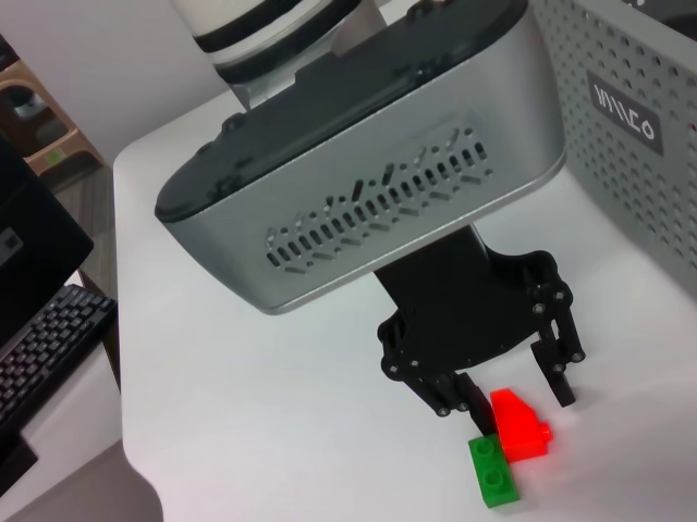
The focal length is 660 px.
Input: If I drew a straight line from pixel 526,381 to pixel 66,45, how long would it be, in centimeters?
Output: ~55.8 cm
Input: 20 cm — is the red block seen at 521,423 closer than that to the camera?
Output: nope
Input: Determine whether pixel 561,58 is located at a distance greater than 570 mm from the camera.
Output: nope
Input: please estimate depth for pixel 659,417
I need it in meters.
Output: Roughly 0.306 m from the viewpoint.
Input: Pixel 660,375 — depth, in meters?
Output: Roughly 0.319 m from the viewpoint.
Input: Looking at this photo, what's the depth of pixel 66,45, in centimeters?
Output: 65.5 cm.
